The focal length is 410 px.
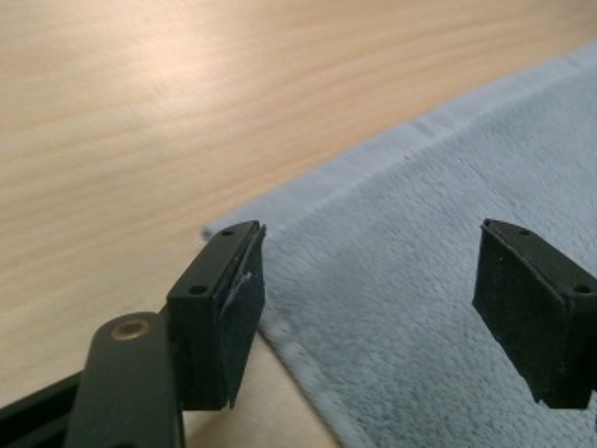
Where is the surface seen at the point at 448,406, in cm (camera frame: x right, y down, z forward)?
(4.5, 5.4, 11.7)

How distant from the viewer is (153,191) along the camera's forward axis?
14.1 centimetres

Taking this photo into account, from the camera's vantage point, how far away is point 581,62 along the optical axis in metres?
0.24

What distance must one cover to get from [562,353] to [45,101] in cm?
17.6

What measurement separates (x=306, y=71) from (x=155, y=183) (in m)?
0.09

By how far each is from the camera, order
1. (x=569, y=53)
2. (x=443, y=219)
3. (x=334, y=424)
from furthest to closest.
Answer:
(x=569, y=53), (x=443, y=219), (x=334, y=424)

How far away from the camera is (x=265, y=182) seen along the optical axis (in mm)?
151

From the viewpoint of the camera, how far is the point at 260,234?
0.10 meters

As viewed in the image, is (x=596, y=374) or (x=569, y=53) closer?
(x=596, y=374)

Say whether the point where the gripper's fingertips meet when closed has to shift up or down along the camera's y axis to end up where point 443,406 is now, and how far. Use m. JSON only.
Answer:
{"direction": "down", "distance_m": 0.048}

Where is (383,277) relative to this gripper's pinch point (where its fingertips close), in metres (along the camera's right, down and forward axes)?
(0.010, 0.012, 0.027)

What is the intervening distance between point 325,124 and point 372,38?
76mm

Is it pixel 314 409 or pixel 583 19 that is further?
pixel 583 19

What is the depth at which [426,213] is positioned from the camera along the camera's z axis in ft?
0.51

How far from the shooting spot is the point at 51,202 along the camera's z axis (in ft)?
0.44

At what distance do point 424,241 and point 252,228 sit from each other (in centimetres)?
7.9

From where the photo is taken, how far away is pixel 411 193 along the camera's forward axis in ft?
0.53

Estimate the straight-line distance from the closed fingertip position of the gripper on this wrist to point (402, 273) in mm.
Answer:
35

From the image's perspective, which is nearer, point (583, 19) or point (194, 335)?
point (194, 335)

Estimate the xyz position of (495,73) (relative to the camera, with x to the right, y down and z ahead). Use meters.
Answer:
(0.112, -0.085, 0.220)

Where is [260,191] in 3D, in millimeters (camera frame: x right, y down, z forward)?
(-14, -12, 149)

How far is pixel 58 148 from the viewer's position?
0.14 metres

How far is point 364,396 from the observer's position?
116 mm

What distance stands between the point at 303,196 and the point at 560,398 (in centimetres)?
10.3

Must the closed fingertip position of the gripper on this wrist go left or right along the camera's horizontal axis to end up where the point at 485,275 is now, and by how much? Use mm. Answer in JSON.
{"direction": "right", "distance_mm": 24}

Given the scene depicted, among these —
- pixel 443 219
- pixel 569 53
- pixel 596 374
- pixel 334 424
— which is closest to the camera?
pixel 596 374

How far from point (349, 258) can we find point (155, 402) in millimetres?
95
